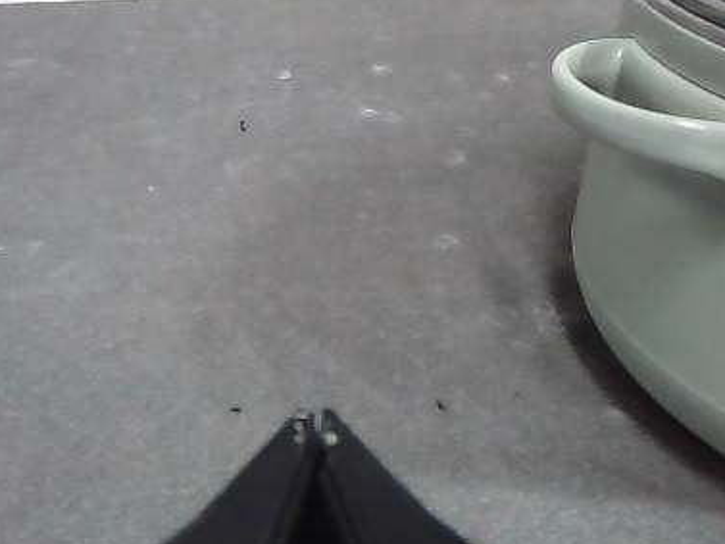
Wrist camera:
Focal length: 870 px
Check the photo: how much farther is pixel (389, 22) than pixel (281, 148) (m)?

0.185

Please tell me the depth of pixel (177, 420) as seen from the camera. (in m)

0.310

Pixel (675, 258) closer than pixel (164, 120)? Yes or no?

Yes

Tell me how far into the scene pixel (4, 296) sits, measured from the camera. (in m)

0.374

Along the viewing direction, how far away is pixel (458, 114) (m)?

0.533

